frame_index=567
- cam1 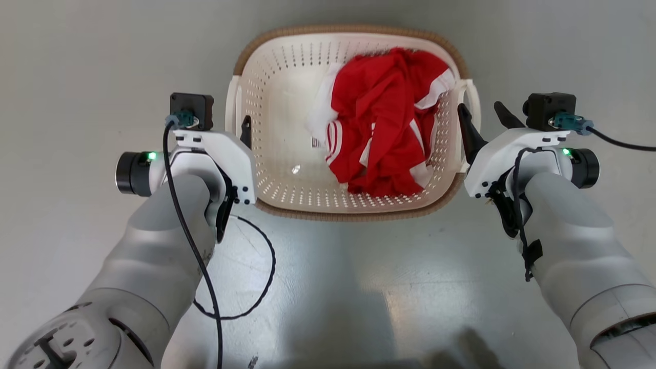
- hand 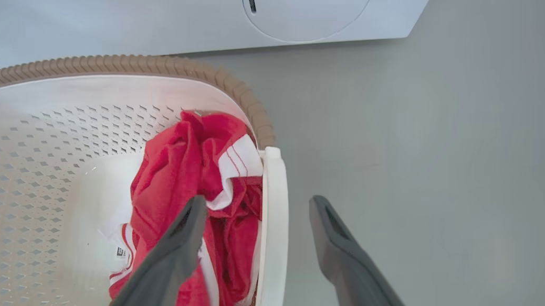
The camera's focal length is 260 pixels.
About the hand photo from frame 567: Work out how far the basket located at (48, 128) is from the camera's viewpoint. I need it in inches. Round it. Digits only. 9
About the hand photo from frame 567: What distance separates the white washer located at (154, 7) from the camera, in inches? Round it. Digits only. 9
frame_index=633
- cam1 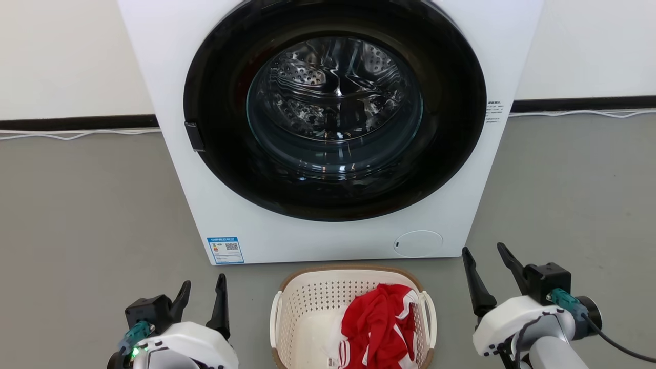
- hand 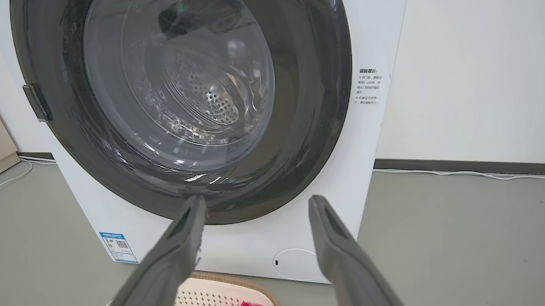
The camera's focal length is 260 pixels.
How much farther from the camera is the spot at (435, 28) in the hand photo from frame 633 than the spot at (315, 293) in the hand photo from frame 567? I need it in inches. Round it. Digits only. 18
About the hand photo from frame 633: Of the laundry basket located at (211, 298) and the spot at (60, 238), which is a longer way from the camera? spot at (60, 238)
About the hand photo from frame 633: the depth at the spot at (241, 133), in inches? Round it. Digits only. 16
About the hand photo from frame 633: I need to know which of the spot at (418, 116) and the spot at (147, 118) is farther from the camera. spot at (418, 116)
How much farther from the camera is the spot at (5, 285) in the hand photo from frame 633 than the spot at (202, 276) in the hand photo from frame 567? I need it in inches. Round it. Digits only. 18
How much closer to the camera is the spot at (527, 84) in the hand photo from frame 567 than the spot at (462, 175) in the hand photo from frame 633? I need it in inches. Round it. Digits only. 25
